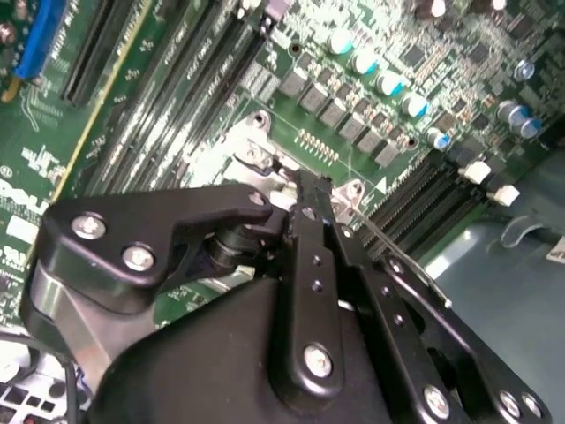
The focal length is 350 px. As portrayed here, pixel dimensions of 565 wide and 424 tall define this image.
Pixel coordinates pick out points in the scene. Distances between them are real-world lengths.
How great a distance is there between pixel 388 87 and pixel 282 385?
0.390ft

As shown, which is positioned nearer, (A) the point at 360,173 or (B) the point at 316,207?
(B) the point at 316,207

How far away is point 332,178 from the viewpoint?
163 millimetres

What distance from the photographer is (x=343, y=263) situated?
10.7 centimetres

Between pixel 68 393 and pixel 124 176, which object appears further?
pixel 68 393

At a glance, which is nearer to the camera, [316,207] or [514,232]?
[316,207]

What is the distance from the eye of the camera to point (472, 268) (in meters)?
0.17

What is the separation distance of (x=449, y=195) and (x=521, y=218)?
0.105 feet

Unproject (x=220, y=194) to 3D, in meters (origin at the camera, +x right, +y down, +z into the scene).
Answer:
(-0.018, -0.005, 0.105)

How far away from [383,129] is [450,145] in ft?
0.10

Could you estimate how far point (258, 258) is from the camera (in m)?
0.11

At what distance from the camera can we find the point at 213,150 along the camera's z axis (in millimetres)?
157

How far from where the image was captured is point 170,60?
0.453 feet

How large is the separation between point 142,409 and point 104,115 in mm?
107

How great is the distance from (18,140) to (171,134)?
6.9 cm

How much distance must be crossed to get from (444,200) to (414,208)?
1.4 centimetres

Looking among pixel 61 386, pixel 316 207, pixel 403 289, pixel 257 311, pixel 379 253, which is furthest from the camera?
pixel 61 386

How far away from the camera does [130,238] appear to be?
7.2 cm

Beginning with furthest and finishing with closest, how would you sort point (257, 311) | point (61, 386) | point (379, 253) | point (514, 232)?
point (61, 386), point (379, 253), point (514, 232), point (257, 311)

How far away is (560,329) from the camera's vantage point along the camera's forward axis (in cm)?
12.6

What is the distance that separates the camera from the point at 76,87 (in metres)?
0.13

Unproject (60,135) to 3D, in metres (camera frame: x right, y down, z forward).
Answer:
(-0.098, -0.033, 0.153)

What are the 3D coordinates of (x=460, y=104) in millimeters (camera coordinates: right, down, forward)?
(77, -46, 149)
